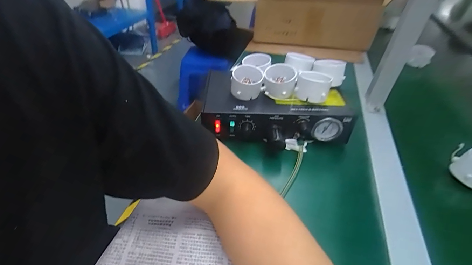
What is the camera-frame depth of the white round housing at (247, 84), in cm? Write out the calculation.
Opposite edges: (247, 64), (247, 100)
Real size parallel to the image plane ≈ 6.0 cm
Size in pixels = 100 - 64 = 36 px
Focal length ≈ 250 px
Depth = focal length · real size / size in pixels = 250 · 6.0 / 36 = 41.7 cm
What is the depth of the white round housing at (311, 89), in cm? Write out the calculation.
Opposite edges: (296, 82), (329, 91)
Real size parallel to the image plane ≈ 5.4 cm
Size in pixels = √((329 - 296)² + (91 - 82)²) = 34 px
Depth = focal length · real size / size in pixels = 250 · 5.4 / 34 = 39.7 cm
